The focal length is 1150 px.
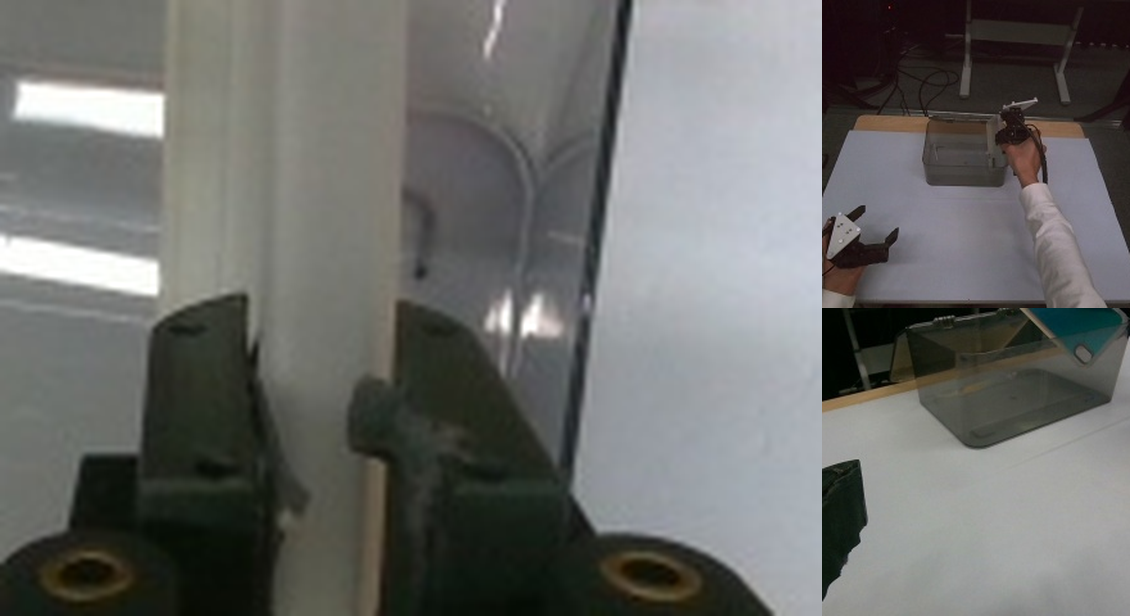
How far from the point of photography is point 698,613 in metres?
0.073

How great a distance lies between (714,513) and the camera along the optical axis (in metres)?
0.219

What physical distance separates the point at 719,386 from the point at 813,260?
3.1 centimetres

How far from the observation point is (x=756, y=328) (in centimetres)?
22.9

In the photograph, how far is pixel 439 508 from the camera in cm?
7.8

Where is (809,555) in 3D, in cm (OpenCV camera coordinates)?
(6.8, 4.4, 21.7)

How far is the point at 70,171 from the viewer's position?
0.238 meters

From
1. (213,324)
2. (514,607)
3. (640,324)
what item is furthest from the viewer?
(640,324)

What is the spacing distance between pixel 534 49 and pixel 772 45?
0.151 ft

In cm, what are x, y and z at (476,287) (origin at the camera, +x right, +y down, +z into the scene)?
(1.2, -0.4, 23.0)

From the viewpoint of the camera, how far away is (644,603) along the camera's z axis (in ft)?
0.240

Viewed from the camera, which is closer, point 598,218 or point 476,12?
point 598,218

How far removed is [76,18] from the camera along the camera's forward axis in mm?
249

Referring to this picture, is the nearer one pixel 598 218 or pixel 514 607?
pixel 514 607

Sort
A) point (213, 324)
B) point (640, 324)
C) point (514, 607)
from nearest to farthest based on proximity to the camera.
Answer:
point (514, 607), point (213, 324), point (640, 324)

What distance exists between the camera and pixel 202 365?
9.6cm

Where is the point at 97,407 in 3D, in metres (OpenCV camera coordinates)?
(-0.063, 0.020, 0.223)

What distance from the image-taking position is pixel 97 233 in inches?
9.21

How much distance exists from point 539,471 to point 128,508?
2.9 centimetres

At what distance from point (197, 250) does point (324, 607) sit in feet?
0.326

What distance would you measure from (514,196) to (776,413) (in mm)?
63

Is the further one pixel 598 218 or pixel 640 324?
pixel 640 324

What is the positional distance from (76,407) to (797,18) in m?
0.165
